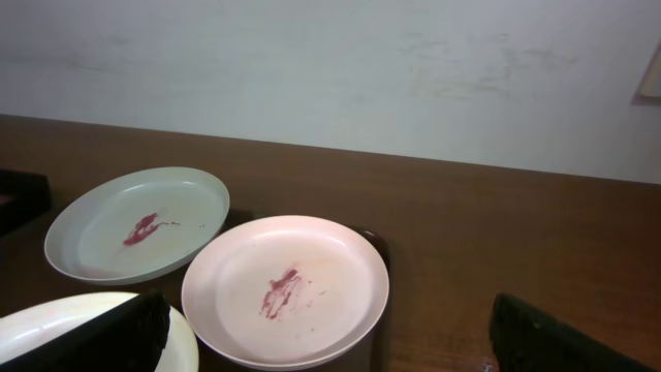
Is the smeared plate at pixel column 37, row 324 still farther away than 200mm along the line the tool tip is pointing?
No.

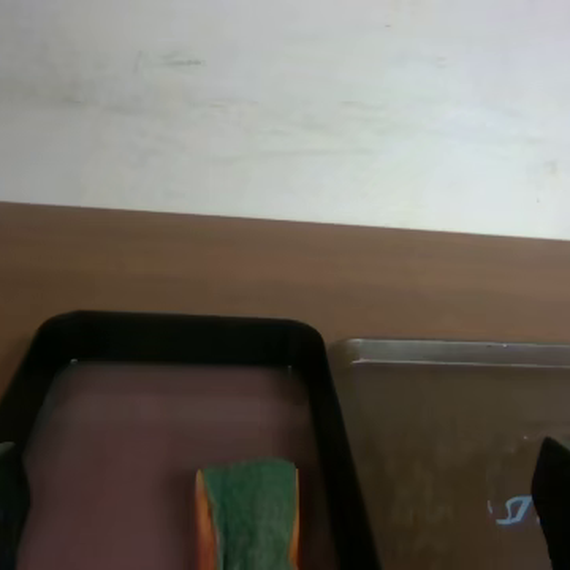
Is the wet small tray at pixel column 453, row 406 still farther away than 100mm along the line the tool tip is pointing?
Yes.

